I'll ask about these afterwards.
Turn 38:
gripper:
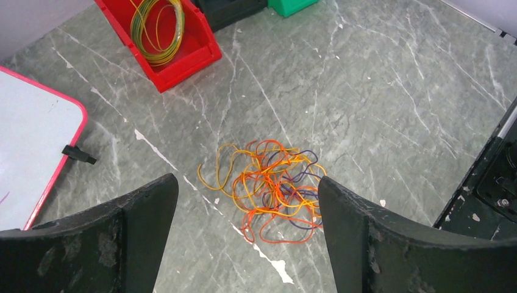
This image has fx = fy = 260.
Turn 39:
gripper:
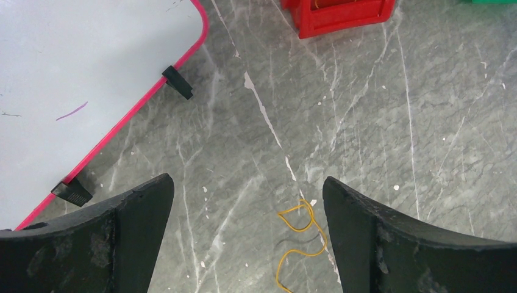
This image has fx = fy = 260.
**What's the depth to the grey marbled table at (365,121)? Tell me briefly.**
I'd estimate 33.6 cm.

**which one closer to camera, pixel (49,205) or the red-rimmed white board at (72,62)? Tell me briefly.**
Closer: the red-rimmed white board at (72,62)

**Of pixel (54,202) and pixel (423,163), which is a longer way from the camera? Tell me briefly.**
Pixel (423,163) is the farther one.

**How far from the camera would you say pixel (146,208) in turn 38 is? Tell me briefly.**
Roughly 10.6 cm from the viewpoint.

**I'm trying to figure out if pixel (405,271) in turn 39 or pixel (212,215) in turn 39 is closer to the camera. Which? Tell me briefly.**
Pixel (405,271) in turn 39 is nearer the lens.

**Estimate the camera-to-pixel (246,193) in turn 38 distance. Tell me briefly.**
38.7 cm, roughly.

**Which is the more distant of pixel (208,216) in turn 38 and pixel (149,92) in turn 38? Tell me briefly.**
Pixel (149,92) in turn 38 sits farther back.

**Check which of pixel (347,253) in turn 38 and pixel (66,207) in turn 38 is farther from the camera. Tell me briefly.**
It's pixel (66,207) in turn 38.

